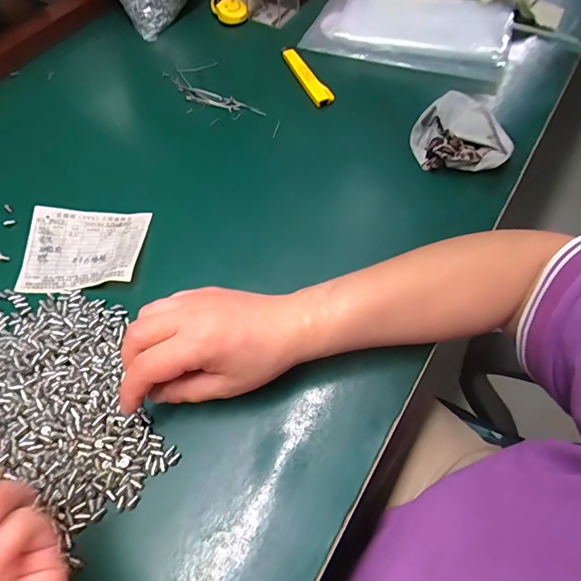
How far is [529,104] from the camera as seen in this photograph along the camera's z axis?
47.5 cm

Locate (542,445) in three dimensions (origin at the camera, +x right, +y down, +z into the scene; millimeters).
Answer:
(164, 101, 268)

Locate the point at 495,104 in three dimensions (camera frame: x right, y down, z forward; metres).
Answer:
(0.245, -0.221, 0.496)

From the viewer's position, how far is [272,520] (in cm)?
27.3

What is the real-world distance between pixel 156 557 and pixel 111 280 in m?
0.218

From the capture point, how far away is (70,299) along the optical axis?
364mm

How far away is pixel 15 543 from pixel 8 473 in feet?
0.328

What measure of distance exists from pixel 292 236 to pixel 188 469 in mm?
585

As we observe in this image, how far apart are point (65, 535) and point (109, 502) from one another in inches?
1.22

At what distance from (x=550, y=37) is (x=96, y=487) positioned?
0.728m

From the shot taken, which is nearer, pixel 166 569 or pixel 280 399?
pixel 166 569

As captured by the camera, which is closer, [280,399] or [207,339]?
[207,339]

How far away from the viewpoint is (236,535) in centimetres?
27.0

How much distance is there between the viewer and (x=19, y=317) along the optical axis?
35.8 centimetres

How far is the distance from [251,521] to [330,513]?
5.2cm

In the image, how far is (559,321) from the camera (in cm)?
27.1

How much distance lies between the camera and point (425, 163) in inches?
17.34

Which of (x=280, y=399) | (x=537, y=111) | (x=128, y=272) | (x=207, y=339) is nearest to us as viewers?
(x=207, y=339)

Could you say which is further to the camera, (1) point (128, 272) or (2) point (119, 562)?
(1) point (128, 272)

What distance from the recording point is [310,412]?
31.0cm

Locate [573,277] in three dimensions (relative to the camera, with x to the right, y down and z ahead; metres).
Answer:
(0.194, -0.009, 0.284)

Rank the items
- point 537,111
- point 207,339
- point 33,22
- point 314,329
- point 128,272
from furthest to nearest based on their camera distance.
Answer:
point 33,22, point 537,111, point 128,272, point 314,329, point 207,339

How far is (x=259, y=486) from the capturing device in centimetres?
28.5
